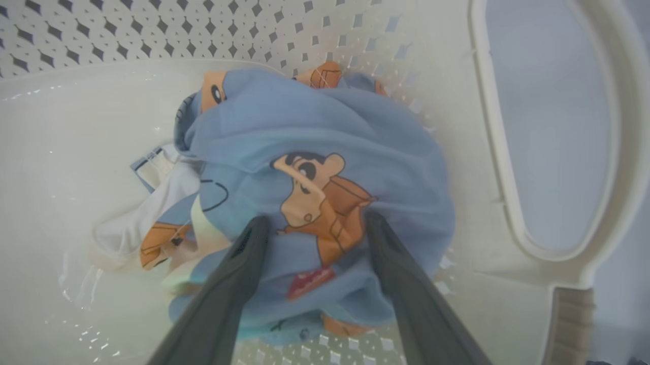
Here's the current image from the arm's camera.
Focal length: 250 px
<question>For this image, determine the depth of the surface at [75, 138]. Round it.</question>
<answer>approximately 0.16 meters</answer>
